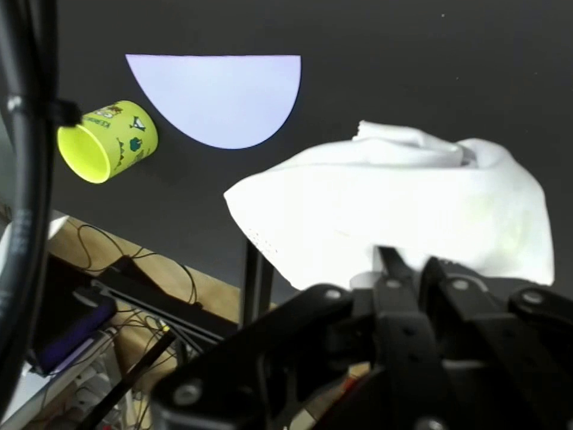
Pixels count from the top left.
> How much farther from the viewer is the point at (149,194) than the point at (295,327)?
approx. 0.639m
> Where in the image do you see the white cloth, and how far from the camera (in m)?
(393,200), 0.155m
